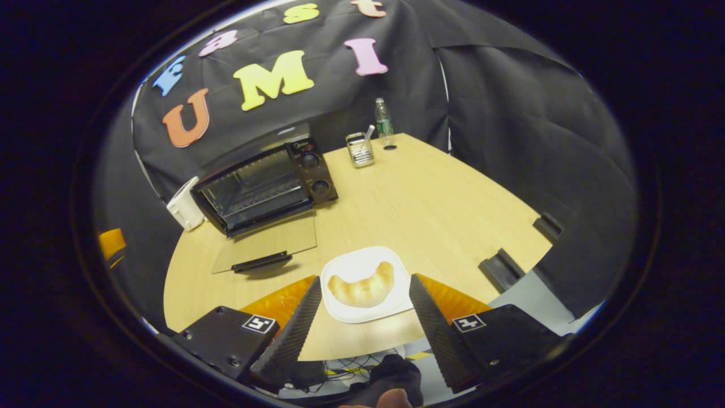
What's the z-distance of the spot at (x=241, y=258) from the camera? 35.0 centimetres
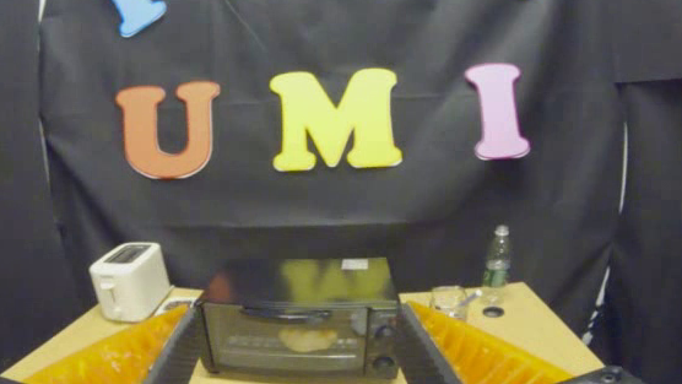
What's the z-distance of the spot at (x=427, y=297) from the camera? 94.3 centimetres
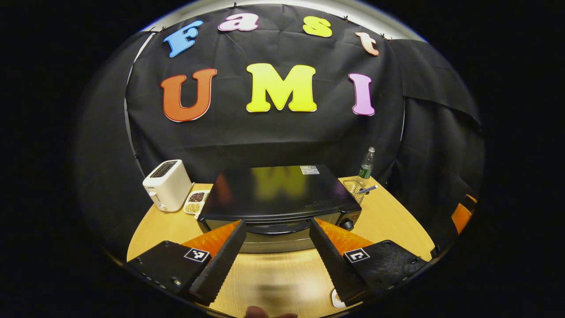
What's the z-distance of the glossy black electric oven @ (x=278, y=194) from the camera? 27.8 centimetres
